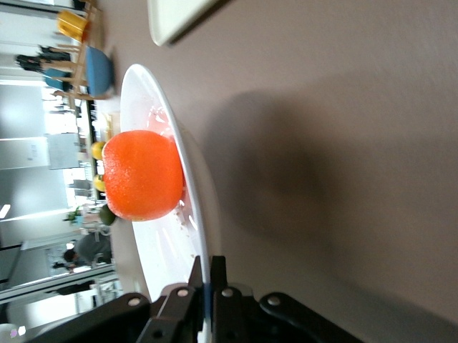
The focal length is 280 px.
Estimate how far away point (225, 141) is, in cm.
26.2
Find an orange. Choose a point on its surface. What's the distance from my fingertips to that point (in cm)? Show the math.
Where the fingertips would meet: pixel (212, 273), depth ≈ 16.4 cm
Orange: pixel (142, 164), depth ≈ 20.0 cm
Forward = object depth - fingertip depth = 20.0 - 16.4 = 3.6 cm
Right of the fingertips ≈ -5.3 cm
Down from the fingertips ≈ -6.5 cm
Total distance = sqrt(forward^2 + right^2 + down^2) = sqrt(3.6^2 + (-5.3)^2 + (-6.5)^2) = 9.1 cm
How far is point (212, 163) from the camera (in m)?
0.290
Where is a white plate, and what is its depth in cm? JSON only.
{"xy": [169, 241], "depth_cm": 26.6}
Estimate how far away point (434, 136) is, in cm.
11.3
